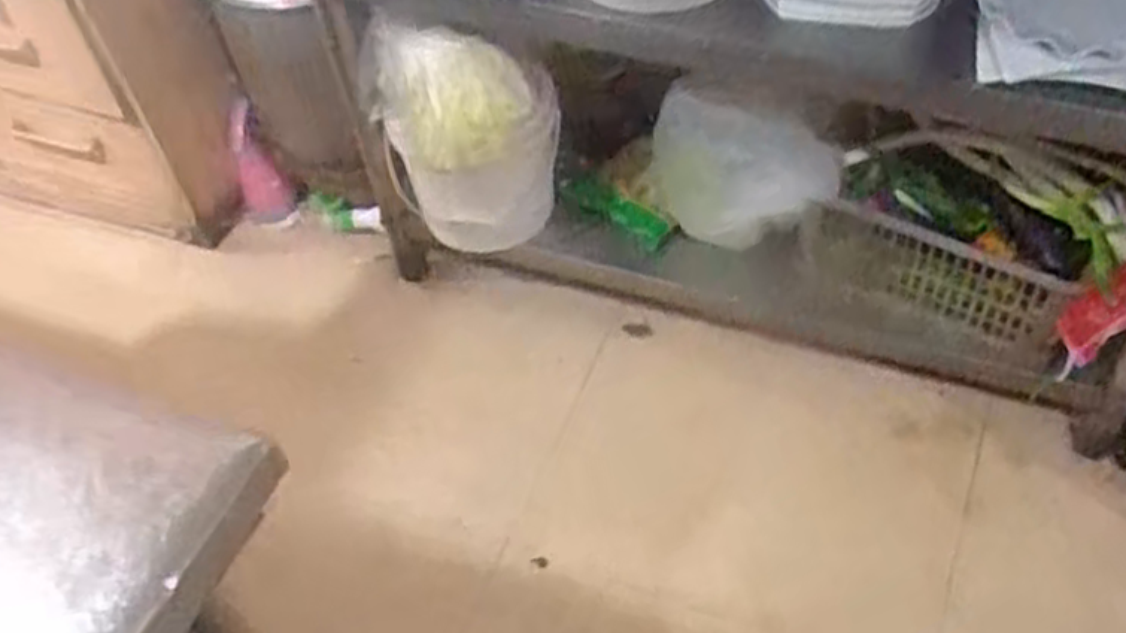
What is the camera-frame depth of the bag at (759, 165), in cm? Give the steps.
Edge pixels: (651, 165), (843, 165)
True size across the view ≈ 28.0 cm
Apparent size = 843 - 651 = 192 px
Focal length ≈ 1090 px
Depth = focal length * true size / apparent size = 1090 * 28.0 / 192 = 159.0 cm
